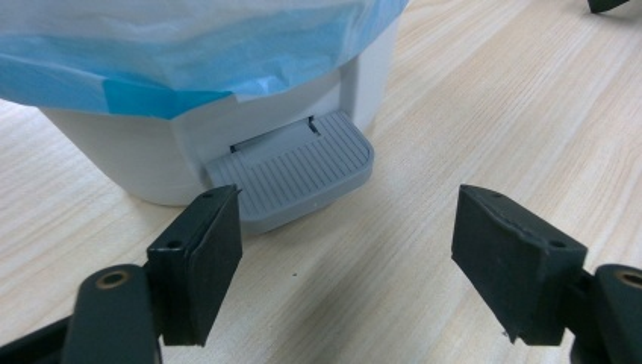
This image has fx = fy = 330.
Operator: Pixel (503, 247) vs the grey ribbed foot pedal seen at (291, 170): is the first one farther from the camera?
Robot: no
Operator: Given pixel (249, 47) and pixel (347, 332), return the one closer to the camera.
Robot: That's pixel (249, 47).
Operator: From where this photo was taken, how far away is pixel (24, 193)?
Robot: It's about 17.1cm away.
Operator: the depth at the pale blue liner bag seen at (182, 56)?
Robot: The pale blue liner bag seen at (182, 56) sits about 8.3cm away.
